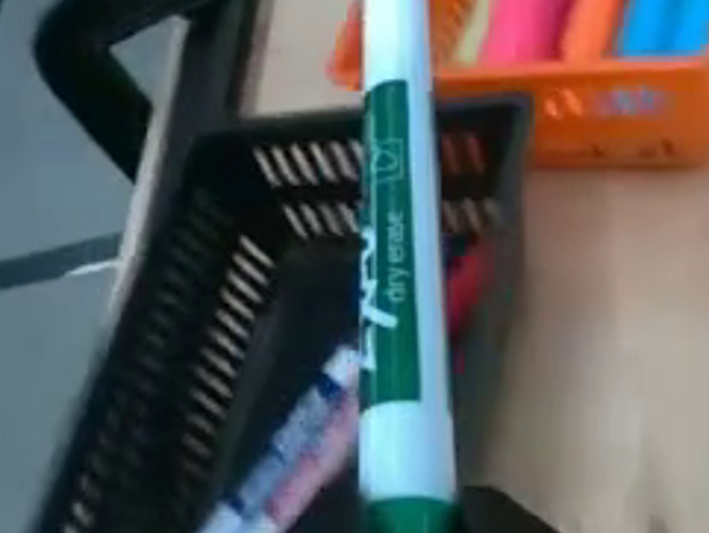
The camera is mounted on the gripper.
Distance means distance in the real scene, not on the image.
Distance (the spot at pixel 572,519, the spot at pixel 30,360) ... 1.571 m.
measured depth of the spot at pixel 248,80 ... 0.391 m.
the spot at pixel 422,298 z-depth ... 0.113 m.
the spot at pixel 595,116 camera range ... 0.280 m.
